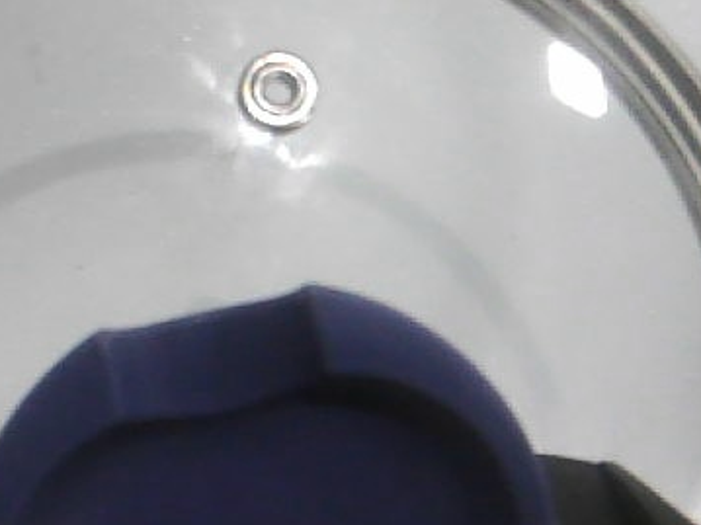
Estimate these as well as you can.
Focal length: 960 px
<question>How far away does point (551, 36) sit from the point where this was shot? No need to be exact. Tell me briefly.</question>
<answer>Point (551, 36) appears at a camera distance of 21 centimetres.</answer>
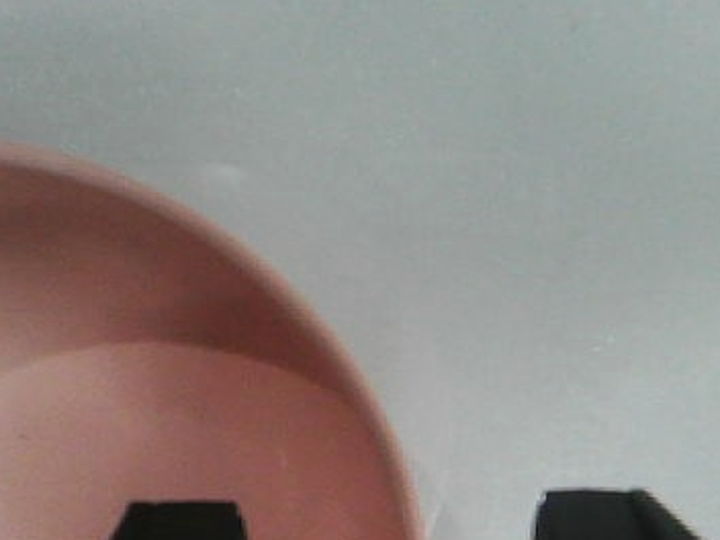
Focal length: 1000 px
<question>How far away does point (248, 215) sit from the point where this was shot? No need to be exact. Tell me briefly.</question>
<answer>Point (248, 215) appears at a camera distance of 20 centimetres.</answer>
